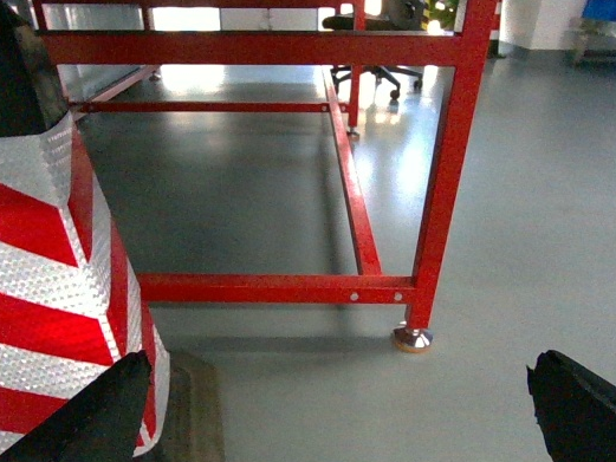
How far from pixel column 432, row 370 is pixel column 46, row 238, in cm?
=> 68.5
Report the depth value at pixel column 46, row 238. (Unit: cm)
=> 46.5
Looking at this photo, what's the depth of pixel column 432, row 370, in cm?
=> 87.1
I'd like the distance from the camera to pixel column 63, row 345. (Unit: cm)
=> 50.9
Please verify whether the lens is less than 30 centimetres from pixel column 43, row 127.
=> no
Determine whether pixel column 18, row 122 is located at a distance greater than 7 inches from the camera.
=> yes
